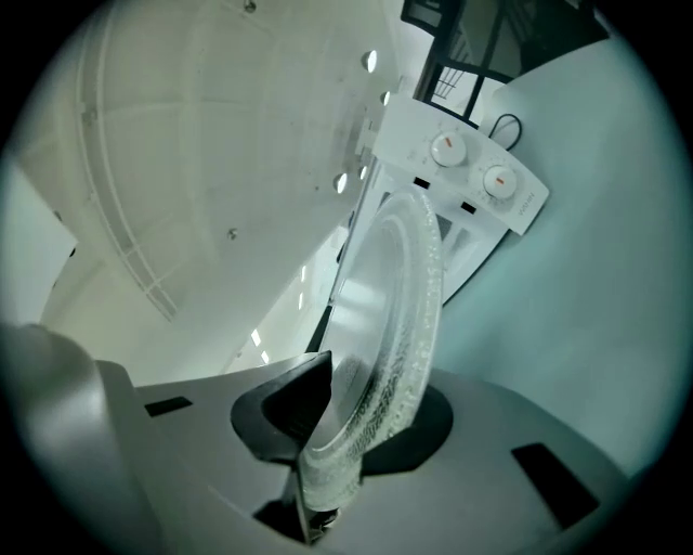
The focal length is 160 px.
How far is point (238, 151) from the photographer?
81.04 inches

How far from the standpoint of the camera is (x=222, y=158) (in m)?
1.89
